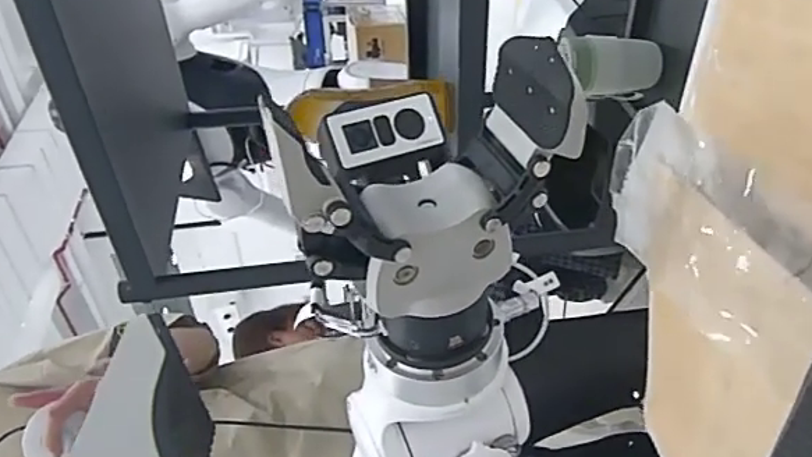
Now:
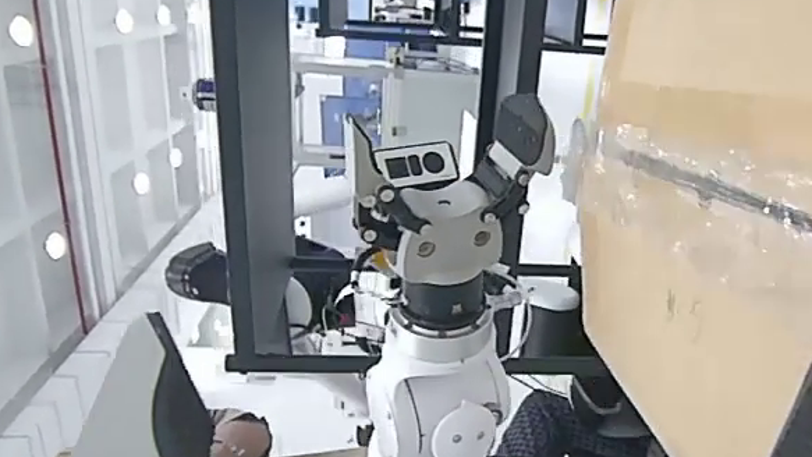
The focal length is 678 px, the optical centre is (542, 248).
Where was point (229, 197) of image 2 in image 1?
[58, 85]
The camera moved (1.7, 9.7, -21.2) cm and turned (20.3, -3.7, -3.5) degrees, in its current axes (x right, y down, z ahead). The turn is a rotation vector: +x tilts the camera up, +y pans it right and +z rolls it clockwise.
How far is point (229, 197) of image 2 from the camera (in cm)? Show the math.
Match in image 1: (58, 85)
Lens distortion: too large to triangulate
Estimated depth ≈ 76.2 cm
